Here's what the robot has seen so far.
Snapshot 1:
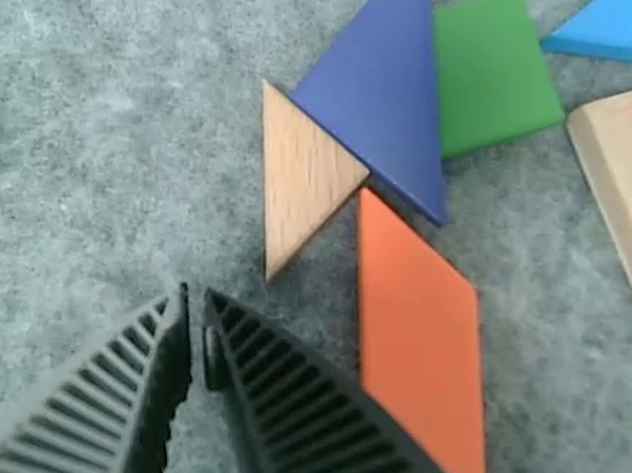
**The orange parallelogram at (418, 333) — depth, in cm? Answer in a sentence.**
The picture puts the orange parallelogram at (418, 333) at a depth of 13.1cm.

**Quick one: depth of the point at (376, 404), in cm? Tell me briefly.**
The point at (376, 404) appears at a camera distance of 9.4cm.

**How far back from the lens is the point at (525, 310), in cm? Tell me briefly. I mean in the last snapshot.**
Measured from the camera, the point at (525, 310) is 15.0cm away.

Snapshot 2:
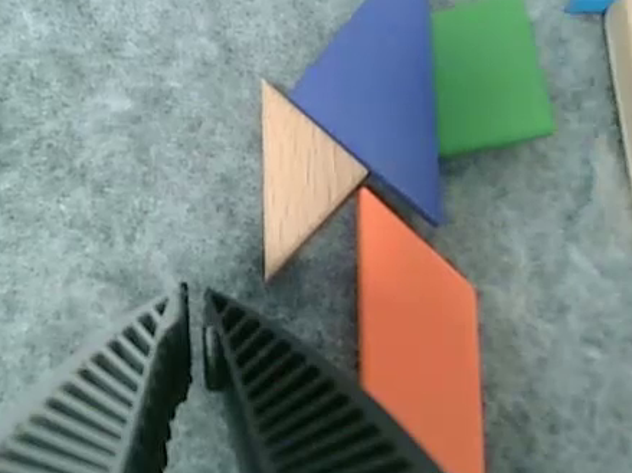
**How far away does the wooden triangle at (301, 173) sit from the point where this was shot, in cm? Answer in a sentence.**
The range from the camera to the wooden triangle at (301, 173) is 13.6cm.

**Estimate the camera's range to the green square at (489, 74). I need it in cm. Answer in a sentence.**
The estimated depth of the green square at (489, 74) from the camera is 14.7cm.

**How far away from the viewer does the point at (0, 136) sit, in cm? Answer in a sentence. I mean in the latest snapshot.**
In camera coordinates, the point at (0, 136) has a depth of 13.8cm.

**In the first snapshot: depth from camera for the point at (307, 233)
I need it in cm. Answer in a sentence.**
Seen from the camera, the point at (307, 233) lies at a depth of 13.5cm.

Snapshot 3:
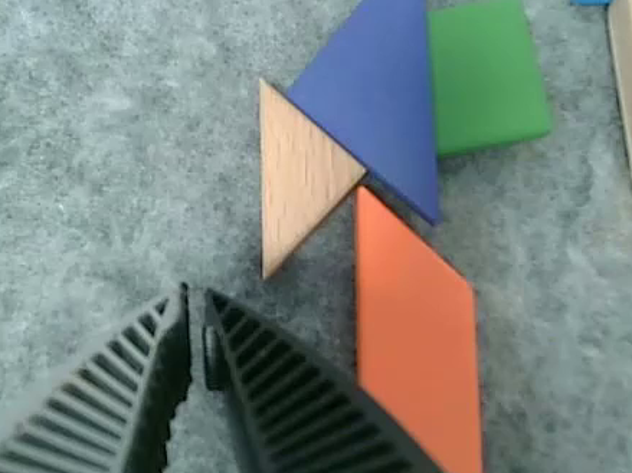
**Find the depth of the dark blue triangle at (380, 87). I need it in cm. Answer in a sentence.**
Measured from the camera, the dark blue triangle at (380, 87) is 13.8cm away.

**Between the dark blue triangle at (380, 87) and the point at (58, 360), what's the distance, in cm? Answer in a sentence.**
From the dark blue triangle at (380, 87) to the point at (58, 360) it is 8.8cm.

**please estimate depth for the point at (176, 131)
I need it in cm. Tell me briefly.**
The point at (176, 131) lies at roughly 14.5cm from the camera.

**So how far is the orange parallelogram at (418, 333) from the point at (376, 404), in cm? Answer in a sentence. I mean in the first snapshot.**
distance from the orange parallelogram at (418, 333) to the point at (376, 404) is roughly 3.9cm

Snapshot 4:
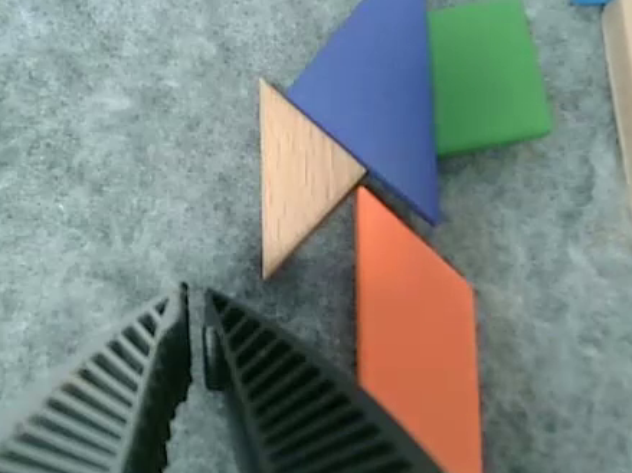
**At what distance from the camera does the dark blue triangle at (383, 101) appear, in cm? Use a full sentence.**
The distance between the camera and the dark blue triangle at (383, 101) comes out to 13.8cm.

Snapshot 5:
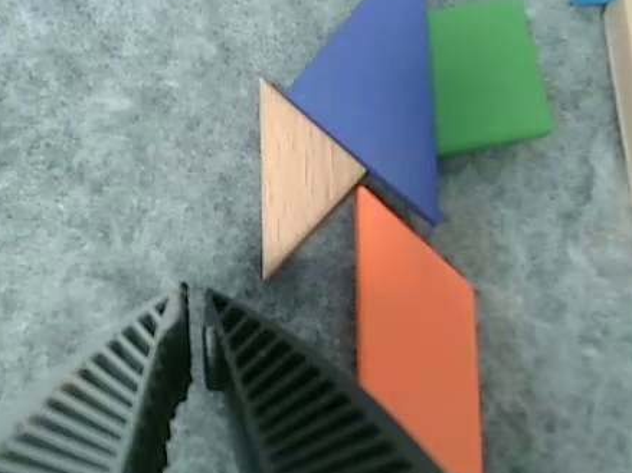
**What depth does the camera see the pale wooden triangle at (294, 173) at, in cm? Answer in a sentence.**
The scene depth at the pale wooden triangle at (294, 173) is 13.5cm.

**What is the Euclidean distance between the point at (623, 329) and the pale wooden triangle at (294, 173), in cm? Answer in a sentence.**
The direct distance between the point at (623, 329) and the pale wooden triangle at (294, 173) works out to 8.0cm.

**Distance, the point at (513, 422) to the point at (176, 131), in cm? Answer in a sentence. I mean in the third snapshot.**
The 3D distance between the point at (513, 422) and the point at (176, 131) comes to 9.6cm.

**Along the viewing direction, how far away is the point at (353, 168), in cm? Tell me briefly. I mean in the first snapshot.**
From the lens, the point at (353, 168) is about 13.7cm away.

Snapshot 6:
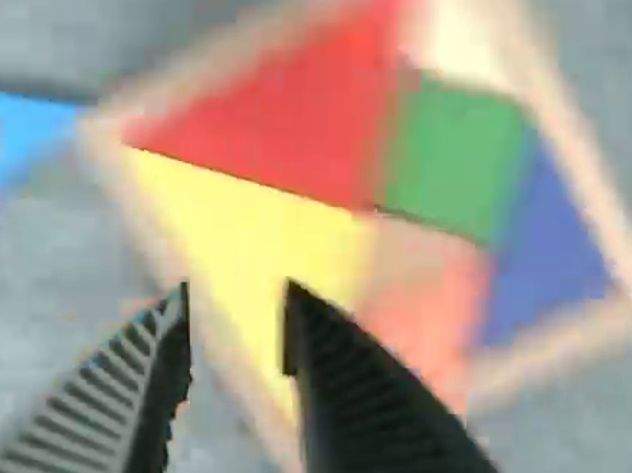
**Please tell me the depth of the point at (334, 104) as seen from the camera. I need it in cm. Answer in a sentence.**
The point at (334, 104) has a depth from the camera of 17.0cm.

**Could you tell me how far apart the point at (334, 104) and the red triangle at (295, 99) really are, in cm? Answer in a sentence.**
The distance of the point at (334, 104) from the red triangle at (295, 99) is about 1.0cm.

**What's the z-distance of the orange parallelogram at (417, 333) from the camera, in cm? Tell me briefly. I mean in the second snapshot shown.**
The scene depth at the orange parallelogram at (417, 333) is 13.1cm.

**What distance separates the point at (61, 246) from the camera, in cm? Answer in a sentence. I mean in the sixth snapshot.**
The distance between the lens and the point at (61, 246) is 18.2cm.

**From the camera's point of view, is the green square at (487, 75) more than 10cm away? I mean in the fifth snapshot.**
Yes.

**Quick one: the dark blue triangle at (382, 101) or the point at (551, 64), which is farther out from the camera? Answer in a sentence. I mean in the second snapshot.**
When the point at (551, 64) and the dark blue triangle at (382, 101) are compared by camera distance, the farther is the point at (551, 64).

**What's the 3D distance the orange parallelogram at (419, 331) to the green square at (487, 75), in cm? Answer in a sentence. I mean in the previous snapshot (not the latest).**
The straight-line distance between the orange parallelogram at (419, 331) and the green square at (487, 75) is 5.8cm.

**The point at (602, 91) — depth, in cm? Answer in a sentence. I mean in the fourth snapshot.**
The z-distance from the camera to the point at (602, 91) is 16.1cm.

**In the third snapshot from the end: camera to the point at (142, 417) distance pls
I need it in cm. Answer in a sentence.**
From where the picture was taken, the point at (142, 417) is about 9.1cm away.

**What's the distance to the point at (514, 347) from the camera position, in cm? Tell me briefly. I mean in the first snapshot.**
The point at (514, 347) lies at roughly 14.8cm from the camera.

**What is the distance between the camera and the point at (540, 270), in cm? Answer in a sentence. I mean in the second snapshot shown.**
The point at (540, 270) has a depth from the camera of 15.1cm.

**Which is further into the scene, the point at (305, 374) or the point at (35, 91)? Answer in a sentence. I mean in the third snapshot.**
Of the pair the point at (305, 374) and the point at (35, 91), the one farther out is the point at (35, 91).

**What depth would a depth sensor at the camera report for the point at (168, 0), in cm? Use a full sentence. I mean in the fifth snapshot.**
The distance between the camera and the point at (168, 0) comes out to 15.4cm.

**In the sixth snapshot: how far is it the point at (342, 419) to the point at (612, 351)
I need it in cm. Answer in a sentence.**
The vector from the point at (342, 419) to the point at (612, 351) has a length of 13.4cm.

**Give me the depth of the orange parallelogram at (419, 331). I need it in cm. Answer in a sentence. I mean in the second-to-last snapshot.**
The picture puts the orange parallelogram at (419, 331) at a depth of 13.1cm.

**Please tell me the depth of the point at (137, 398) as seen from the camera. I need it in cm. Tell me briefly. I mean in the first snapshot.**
The point at (137, 398) is at a depth of 9.3cm.

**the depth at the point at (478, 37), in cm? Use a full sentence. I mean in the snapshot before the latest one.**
The distance between the camera and the point at (478, 37) comes out to 14.8cm.

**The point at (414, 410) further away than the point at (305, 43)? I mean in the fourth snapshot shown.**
No.

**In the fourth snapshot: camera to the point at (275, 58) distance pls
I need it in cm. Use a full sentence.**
The distance between the camera and the point at (275, 58) comes out to 15.2cm.

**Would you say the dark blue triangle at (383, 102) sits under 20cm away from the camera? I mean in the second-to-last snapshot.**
Yes.

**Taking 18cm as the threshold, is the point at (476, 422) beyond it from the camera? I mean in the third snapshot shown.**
No.

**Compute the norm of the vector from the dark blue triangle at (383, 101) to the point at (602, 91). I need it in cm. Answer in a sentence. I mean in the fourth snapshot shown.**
The 3D distance between the dark blue triangle at (383, 101) and the point at (602, 91) comes to 5.8cm.

